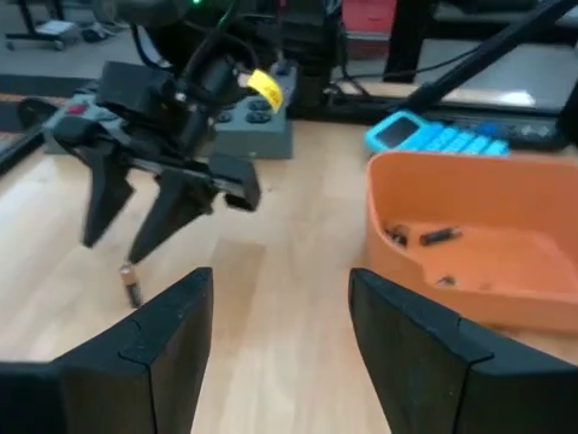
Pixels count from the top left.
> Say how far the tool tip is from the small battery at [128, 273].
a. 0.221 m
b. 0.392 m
a.
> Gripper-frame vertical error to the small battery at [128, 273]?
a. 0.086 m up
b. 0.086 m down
b.
